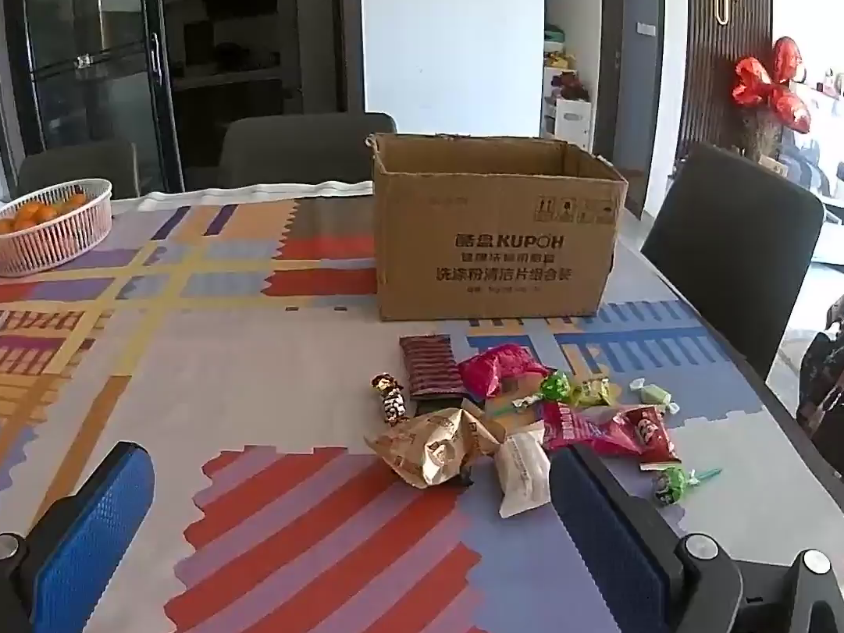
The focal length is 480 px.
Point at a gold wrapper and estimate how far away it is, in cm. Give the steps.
Location: (428, 449)
Edges: (391, 467), (486, 420)
Size in pixels = sqrt((486 - 391)^2 + (467 - 420)^2) = 106 px
Physical size: about 6.5 cm
Depth = focal length * physical size / size in pixels = 480 * 6.5 / 106 = 29.4 cm
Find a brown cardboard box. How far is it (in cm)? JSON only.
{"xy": [484, 228], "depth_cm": 40.8}
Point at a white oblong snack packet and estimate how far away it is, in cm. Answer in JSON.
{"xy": [523, 467], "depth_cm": 28.0}
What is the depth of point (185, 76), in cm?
301.9
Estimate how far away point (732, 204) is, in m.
0.686
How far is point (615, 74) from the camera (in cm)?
296.4
